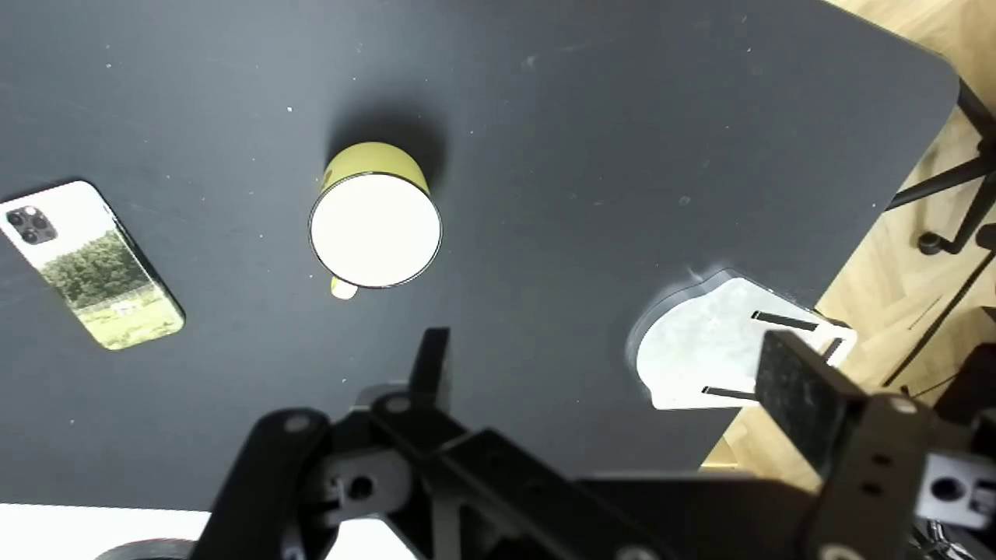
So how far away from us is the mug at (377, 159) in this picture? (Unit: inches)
~16.7in

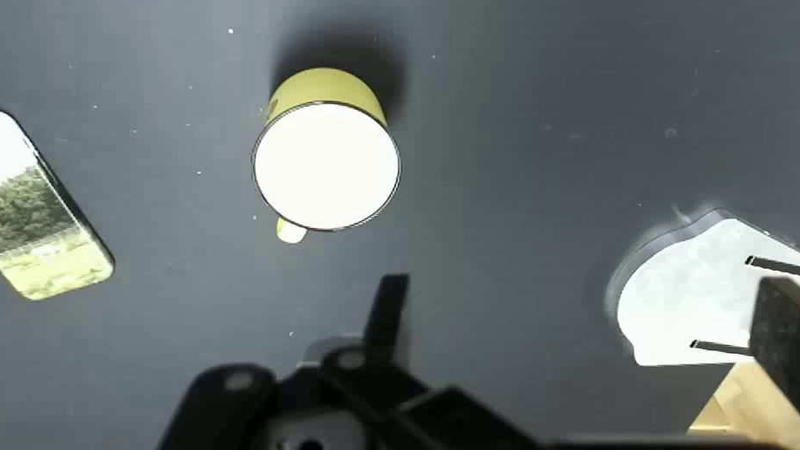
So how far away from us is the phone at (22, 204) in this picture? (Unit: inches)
~18.5in

